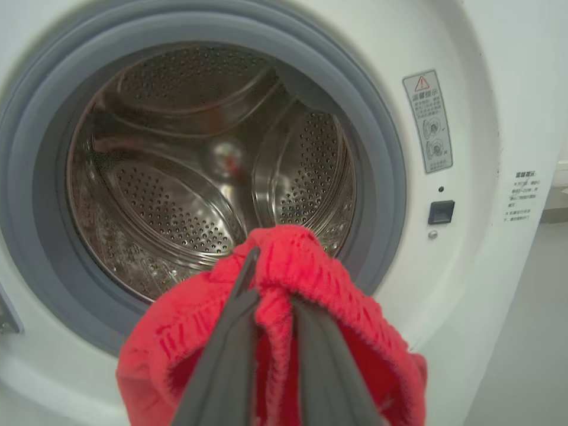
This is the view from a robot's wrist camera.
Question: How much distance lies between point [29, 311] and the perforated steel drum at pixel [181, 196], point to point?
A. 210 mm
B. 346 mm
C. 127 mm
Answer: B

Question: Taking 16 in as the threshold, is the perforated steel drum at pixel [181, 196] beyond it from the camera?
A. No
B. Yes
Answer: B

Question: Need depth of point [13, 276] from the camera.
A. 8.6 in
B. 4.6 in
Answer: A

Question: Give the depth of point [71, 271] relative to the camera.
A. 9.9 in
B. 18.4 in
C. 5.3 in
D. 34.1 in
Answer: A

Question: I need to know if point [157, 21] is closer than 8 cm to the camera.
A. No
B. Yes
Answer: A

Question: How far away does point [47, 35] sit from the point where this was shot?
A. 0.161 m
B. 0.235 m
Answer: A

